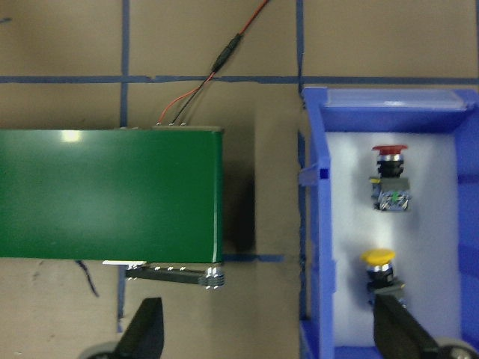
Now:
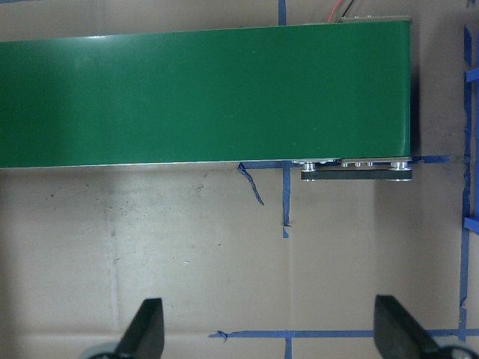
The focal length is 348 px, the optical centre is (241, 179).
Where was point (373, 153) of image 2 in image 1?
[183, 258]
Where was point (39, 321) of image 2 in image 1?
out of view
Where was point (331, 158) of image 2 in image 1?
[142, 262]
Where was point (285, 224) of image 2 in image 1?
[119, 318]
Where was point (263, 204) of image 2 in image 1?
[98, 296]
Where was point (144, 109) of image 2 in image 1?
out of view
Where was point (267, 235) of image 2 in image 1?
[101, 328]
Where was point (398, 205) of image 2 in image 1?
[234, 303]
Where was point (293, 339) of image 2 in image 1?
out of view
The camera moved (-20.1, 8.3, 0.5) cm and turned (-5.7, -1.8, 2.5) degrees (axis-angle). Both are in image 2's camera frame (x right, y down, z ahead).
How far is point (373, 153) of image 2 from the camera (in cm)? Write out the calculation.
In image 1: (183, 258)
Lens distortion: small
Corrected for the turn = (183, 258) rotated by (5.7, 1.8, -2.5) degrees = (198, 224)
Parallax in x = 198 - 373 = -175 px
Pixels from centre = 198 - 241 = -43 px
Depth = (focal length × move right - pixels from centre × move ahead) / parallax = (348 × (-20.1) - (-43) × 0.5) / (-175) = (-6994.8 - (-21.5)) / (-175) = -6973.3 / (-175) = 39.8 cm
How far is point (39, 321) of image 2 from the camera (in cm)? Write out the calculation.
In image 1: out of view, so can't triangulate
Depth ≈ 51.3 cm
